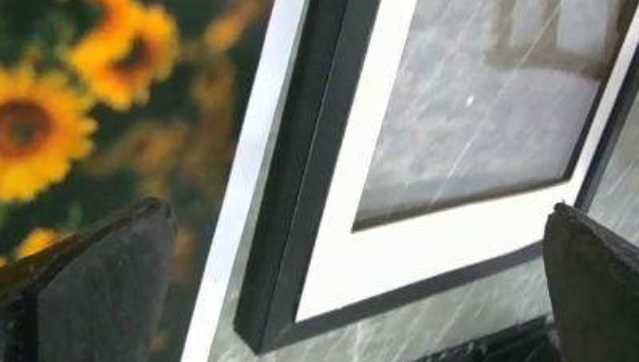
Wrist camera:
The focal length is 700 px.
Input: Which is closest to the camera between point x=173, y=97 and point x=504, y=21?
Output: point x=173, y=97
Input: Between point x=390, y=12 and point x=612, y=126, what's closest to the camera?
Output: point x=390, y=12
Input: depth check: point x=234, y=211 vs point x=105, y=65, which is farther
Output: point x=234, y=211
Input: distance from point x=105, y=65 to point x=234, y=211 in centimeters?
Output: 10.9
